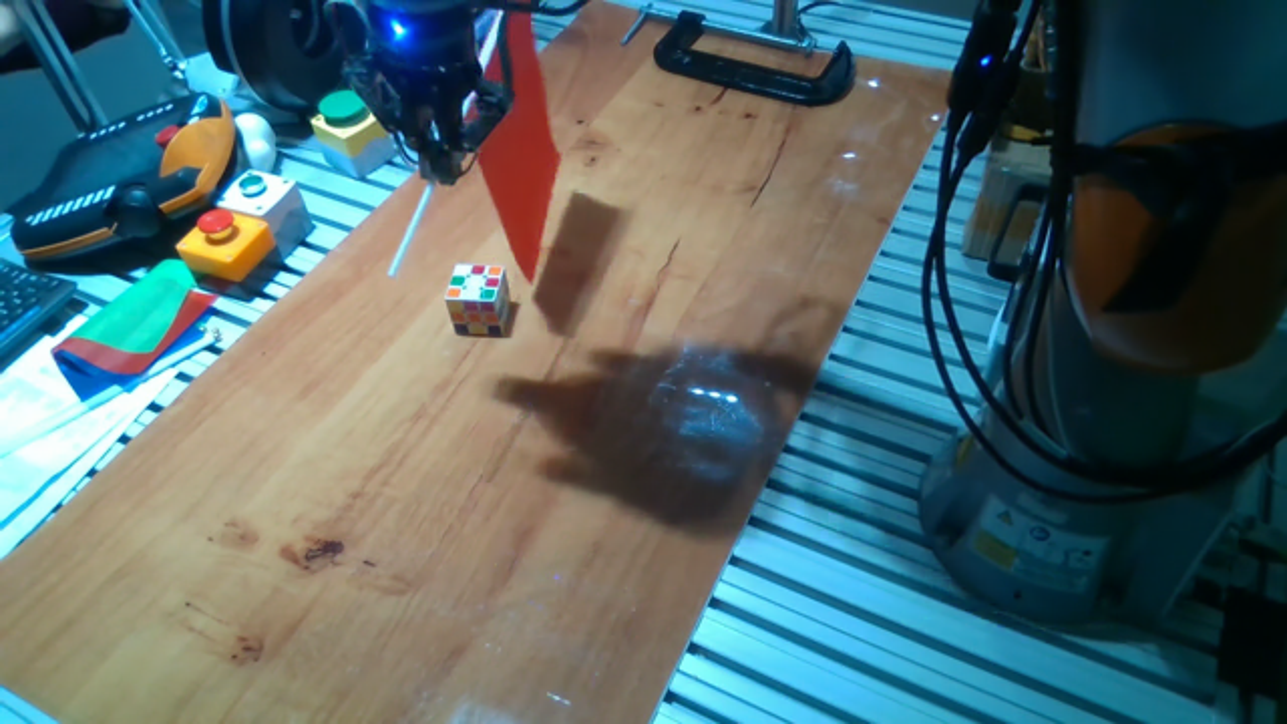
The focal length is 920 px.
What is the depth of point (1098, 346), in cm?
52.2
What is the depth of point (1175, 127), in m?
0.46
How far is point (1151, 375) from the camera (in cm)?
51.1
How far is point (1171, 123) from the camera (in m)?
0.46
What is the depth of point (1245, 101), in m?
0.44
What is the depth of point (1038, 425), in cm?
67.2
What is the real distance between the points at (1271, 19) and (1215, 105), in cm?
4.2
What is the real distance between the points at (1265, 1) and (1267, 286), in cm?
13.9
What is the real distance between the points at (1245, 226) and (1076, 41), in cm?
12.5
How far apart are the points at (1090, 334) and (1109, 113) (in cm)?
12.3
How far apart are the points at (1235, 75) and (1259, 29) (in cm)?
2.1
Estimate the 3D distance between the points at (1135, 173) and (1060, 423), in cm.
24.2
